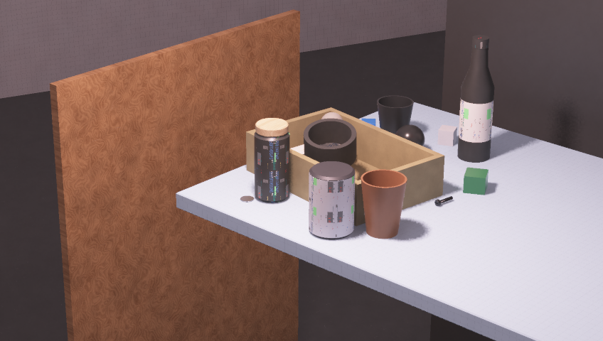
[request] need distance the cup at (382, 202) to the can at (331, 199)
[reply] About 0.3 feet.
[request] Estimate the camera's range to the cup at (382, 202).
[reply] About 7.0 feet.
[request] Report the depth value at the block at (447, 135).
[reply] About 8.3 feet.
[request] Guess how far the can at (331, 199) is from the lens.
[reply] About 7.0 feet.
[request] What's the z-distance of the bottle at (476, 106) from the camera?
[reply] About 7.9 feet.
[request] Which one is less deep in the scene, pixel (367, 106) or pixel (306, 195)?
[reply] Pixel (306, 195).
